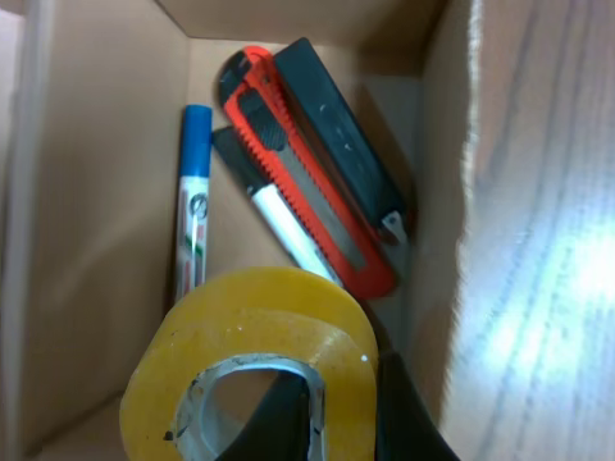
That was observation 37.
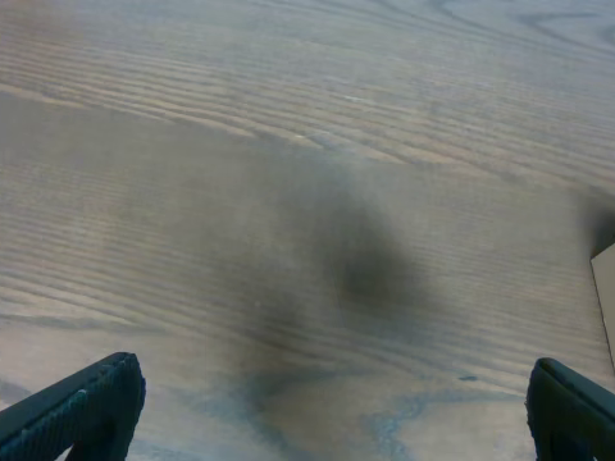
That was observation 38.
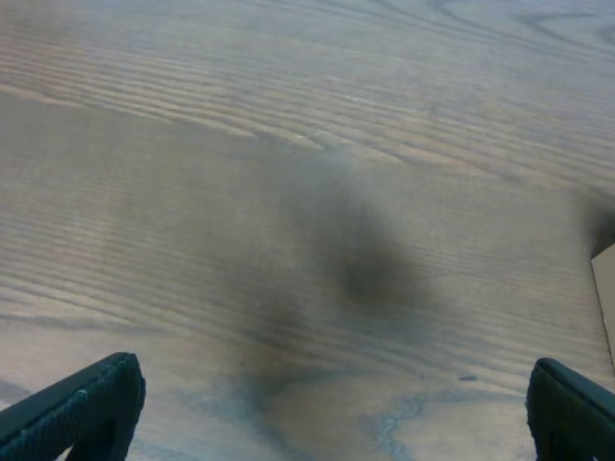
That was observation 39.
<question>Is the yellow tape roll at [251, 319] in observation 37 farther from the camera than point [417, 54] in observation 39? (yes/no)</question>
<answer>No</answer>
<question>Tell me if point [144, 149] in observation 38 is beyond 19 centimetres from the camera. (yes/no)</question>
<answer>Yes</answer>
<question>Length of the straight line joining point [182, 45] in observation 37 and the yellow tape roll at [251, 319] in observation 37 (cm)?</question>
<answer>19.9 centimetres</answer>
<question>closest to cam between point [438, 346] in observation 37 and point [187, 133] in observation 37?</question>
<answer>Point [438, 346] in observation 37</answer>
